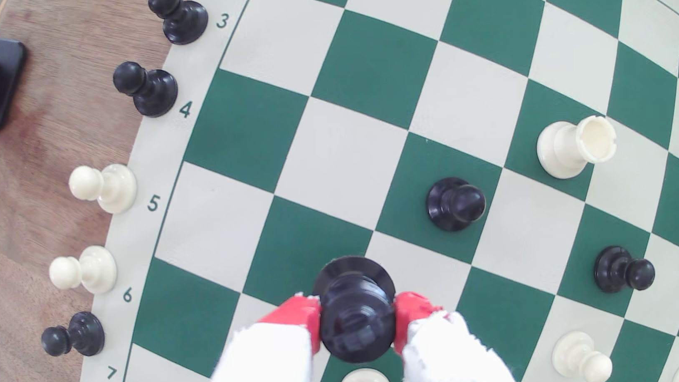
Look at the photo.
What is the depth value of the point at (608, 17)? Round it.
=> 18 centimeters.
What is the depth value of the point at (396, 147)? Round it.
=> 18 centimeters.
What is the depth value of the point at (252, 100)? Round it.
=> 18 centimeters.
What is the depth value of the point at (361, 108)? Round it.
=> 18 centimeters.
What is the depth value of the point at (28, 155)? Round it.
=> 18 centimeters.
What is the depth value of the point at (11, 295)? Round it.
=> 18 centimeters.
